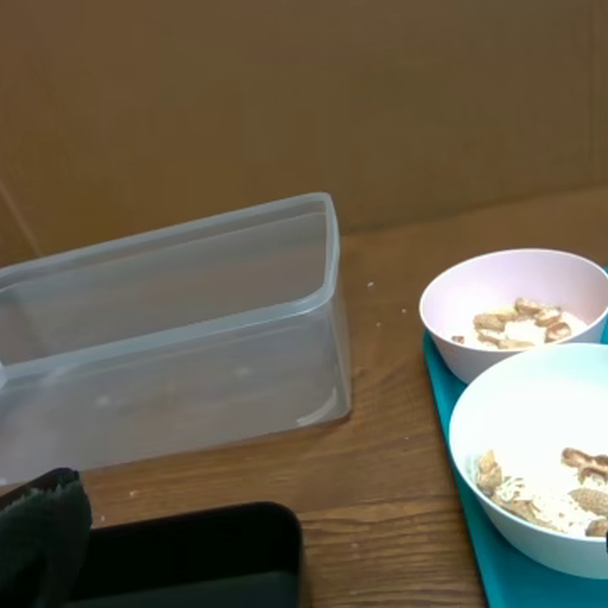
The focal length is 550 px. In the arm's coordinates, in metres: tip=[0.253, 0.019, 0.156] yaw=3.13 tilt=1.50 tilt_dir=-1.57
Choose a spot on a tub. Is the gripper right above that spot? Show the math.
Tub: at (132, 345)
Spot straight below the gripper: below the image
Offset right in the image ≈ -0.142 m
Offset up in the image ≈ 0.192 m
Image right, in the arm's axes = (cos(yaw), sin(yaw)) = (cos(3.13), sin(3.13)) = (-1.000, 0.012)
Image up, in the arm's axes = (-sin(yaw), cos(yaw)) = (-0.012, -1.000)
Move = offset right × image right + offset up × image up = -0.142 × (-1.000, 0.012) + 0.192 × (-0.012, -1.000) = (0.140, -0.194) m
Goal = tip + move = (0.253, 0.019) + (0.140, -0.194) = (0.393, -0.175) m
Length of the move = √(0.140² + (-0.194)²) = 0.239 m
Lined up (within 0.02 m)? 0.239 ≥ 0.02, so no
